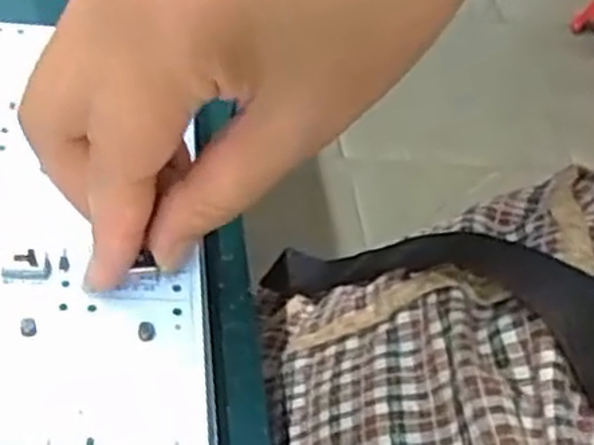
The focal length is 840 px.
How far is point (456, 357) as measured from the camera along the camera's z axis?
262mm

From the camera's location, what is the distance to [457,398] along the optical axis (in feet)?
0.841

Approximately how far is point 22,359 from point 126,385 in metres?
0.029

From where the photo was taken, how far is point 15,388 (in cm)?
21.1

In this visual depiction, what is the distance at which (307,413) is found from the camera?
0.956 ft

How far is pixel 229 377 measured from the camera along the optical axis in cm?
25.6

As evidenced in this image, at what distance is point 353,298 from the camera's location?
0.325 metres

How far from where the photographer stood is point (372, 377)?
282 millimetres

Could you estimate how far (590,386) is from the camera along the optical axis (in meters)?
0.250

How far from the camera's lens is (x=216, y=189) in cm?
21.8

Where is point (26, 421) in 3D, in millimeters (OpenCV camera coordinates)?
(-68, 50, 206)

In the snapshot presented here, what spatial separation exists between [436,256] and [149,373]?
0.123m

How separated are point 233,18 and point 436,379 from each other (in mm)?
141

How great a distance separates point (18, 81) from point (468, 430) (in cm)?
18.1

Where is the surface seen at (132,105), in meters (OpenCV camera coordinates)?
(-0.037, -0.027, 0.187)

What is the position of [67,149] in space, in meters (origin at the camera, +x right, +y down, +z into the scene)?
(-0.060, -0.019, 0.212)
